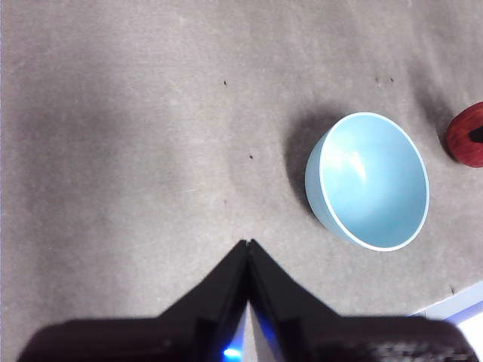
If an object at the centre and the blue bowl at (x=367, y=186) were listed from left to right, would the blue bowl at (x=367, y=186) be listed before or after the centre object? after
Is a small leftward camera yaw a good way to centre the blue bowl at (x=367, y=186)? no
